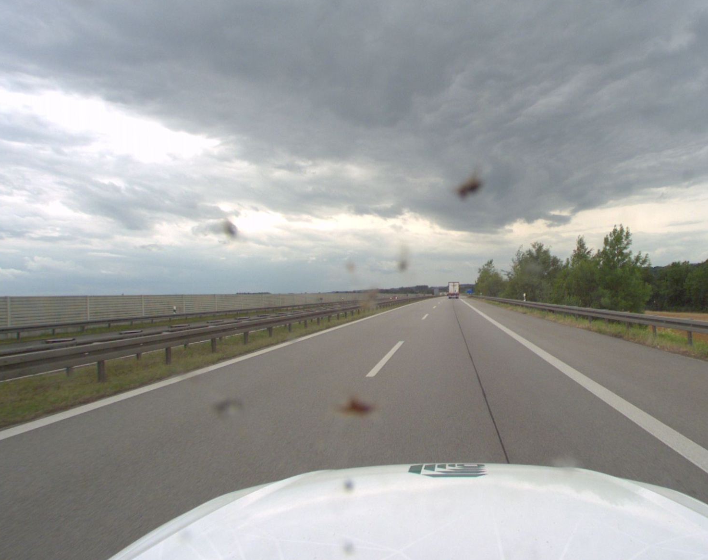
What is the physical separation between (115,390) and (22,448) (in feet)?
9.52

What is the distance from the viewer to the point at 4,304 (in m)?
26.9

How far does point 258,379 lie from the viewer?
8.64 metres

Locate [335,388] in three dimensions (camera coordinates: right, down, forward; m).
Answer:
(-0.23, 1.69, 7.55)

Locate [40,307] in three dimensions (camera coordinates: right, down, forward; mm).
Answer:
(-16455, 1497, 28937)

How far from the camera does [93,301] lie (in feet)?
107

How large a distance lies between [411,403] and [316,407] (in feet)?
4.11

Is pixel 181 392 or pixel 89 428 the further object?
pixel 181 392

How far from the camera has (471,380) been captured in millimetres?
7554

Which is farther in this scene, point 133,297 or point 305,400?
point 133,297

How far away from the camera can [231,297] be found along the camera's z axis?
162 ft

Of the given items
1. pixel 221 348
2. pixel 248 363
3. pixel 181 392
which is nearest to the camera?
pixel 181 392

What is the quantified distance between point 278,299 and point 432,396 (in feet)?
180

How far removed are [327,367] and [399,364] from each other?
1.46 m

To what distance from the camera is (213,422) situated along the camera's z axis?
5.86m

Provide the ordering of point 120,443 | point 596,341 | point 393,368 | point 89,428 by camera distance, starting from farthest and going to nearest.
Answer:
point 596,341 → point 393,368 → point 89,428 → point 120,443

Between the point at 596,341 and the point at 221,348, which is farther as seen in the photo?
the point at 221,348

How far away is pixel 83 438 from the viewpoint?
560 centimetres

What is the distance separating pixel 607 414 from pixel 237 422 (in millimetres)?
4422

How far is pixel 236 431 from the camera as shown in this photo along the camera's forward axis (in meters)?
5.44

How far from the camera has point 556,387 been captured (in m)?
6.68

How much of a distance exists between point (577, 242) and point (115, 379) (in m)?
44.7

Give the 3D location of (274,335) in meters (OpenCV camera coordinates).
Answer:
(-2.62, 1.95, 17.35)
